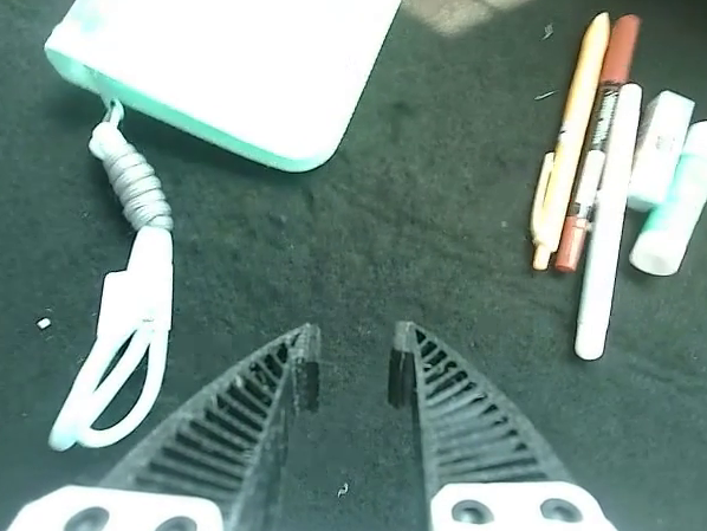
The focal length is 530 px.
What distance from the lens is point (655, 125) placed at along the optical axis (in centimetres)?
24.7

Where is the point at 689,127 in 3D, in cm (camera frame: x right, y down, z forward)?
(16.4, -6.7, 25.8)

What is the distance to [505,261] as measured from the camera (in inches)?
9.56

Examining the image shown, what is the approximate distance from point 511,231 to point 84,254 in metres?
0.186

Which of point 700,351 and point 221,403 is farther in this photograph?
point 700,351

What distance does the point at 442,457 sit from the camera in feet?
0.293

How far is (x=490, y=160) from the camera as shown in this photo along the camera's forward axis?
0.831ft

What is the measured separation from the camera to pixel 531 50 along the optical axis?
0.269m

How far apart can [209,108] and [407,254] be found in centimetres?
10.5

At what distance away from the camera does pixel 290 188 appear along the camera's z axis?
0.237m

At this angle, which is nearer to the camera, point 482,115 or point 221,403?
point 221,403

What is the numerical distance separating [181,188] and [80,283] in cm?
5.6

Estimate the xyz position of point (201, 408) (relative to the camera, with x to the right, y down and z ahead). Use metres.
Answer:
(-0.029, 0.027, 0.101)

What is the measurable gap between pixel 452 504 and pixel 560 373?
179 millimetres

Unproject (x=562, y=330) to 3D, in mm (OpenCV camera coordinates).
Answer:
(94, 29, 239)

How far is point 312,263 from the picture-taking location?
0.232 meters

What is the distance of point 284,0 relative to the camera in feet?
0.794

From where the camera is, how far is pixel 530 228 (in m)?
0.246

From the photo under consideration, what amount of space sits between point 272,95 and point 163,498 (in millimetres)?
187

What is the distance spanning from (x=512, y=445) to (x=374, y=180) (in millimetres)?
167
